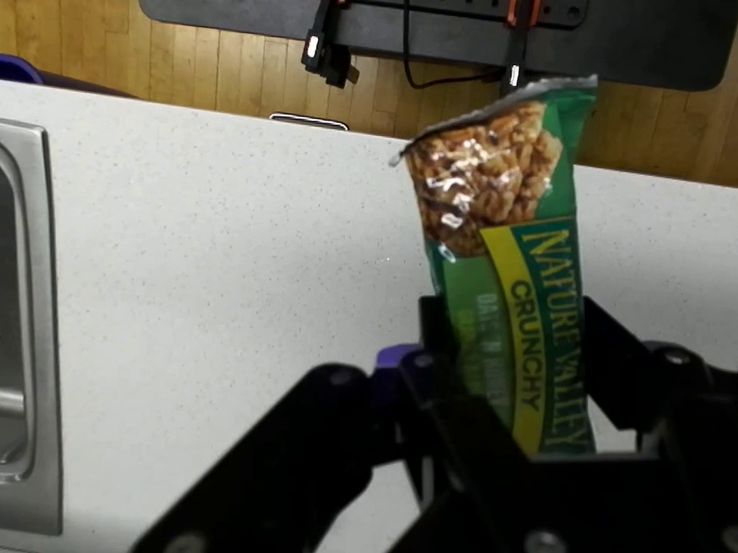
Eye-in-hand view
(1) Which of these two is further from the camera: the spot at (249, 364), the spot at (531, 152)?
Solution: spot at (249, 364)
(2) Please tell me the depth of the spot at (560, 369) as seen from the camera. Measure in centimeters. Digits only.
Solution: 14.7
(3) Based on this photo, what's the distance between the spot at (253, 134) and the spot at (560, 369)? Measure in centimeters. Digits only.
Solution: 53.3
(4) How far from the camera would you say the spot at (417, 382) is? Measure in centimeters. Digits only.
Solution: 11.6
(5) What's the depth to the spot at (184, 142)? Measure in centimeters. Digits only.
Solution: 62.9
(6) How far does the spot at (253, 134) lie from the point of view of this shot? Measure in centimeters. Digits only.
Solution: 61.7
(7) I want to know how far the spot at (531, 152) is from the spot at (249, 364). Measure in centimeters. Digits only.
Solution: 60.2
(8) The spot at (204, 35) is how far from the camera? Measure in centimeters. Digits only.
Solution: 142.8
